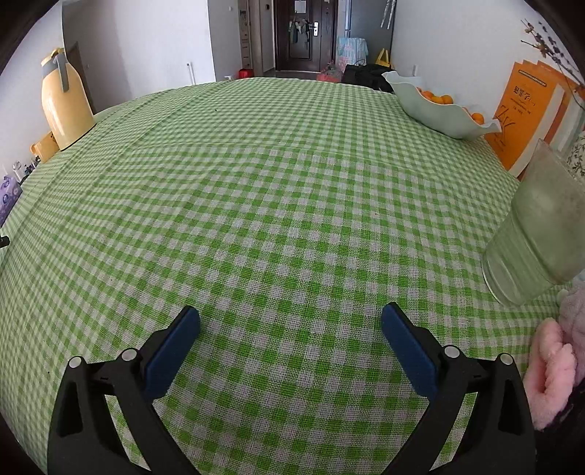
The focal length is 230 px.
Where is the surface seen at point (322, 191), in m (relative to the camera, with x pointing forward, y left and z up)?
(0.165, -0.024, 0.037)

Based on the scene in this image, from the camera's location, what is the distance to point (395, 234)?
0.141 meters

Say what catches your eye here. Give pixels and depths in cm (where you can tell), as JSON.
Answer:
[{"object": "frosted tumbler", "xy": [538, 234]}, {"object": "fruit bowl", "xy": [439, 106], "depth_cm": 20.0}]

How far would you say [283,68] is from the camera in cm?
335.6

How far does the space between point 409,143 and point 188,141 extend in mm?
262

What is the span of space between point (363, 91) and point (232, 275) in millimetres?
431

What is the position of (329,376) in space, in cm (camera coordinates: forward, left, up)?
(9.1, -1.8, -6.4)

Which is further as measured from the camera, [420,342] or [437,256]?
[437,256]

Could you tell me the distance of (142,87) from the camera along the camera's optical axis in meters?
1.978

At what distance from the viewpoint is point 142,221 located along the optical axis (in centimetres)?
15.0

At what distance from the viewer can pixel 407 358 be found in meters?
0.073

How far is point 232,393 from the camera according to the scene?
3.34 inches

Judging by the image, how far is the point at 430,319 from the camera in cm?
10.4

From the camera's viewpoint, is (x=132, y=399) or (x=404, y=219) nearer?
(x=132, y=399)

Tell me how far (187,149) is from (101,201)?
0.110 meters

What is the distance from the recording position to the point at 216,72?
194.0cm

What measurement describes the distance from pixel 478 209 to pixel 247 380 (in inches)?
9.16

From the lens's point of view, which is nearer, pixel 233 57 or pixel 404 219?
pixel 404 219
